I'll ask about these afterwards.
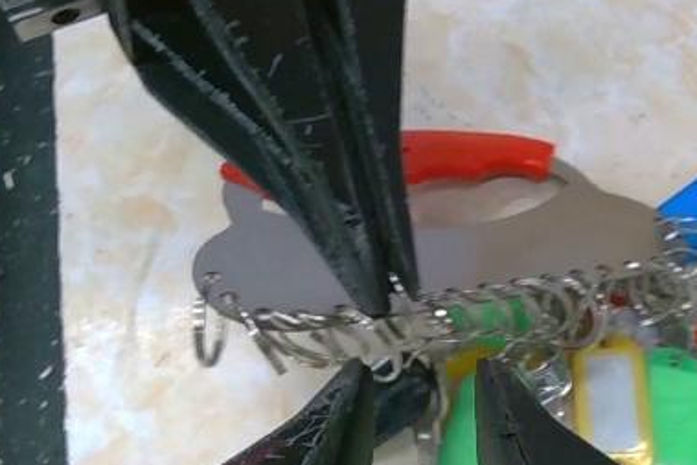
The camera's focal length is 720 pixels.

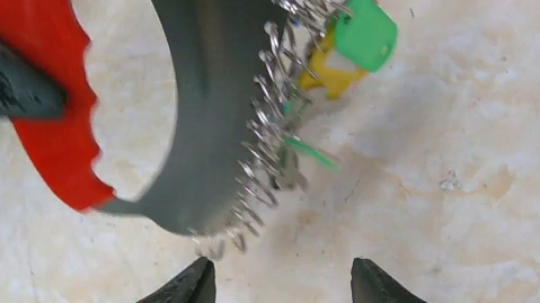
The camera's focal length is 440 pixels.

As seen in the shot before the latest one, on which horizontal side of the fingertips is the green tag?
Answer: right
